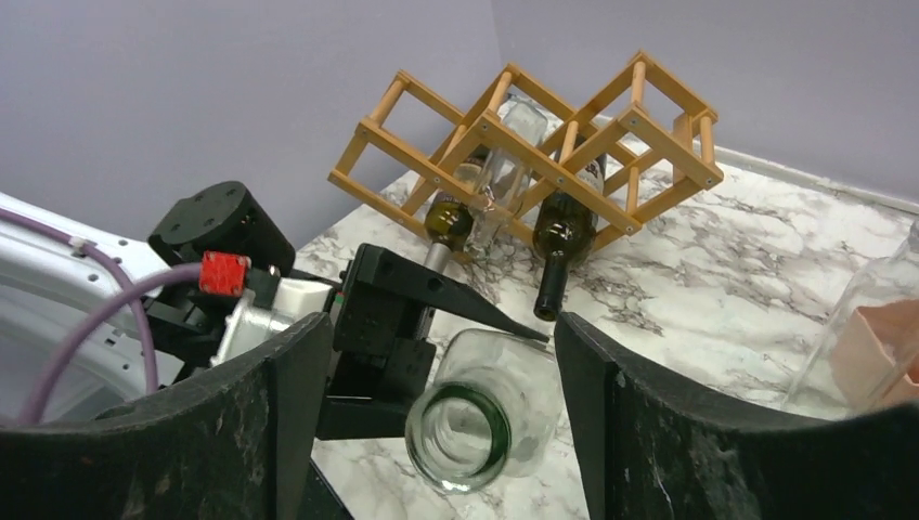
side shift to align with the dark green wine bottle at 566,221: right: 13.0 cm
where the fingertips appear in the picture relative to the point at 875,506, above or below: above
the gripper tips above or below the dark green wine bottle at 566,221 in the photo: below
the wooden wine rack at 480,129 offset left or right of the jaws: right: 2.6 cm
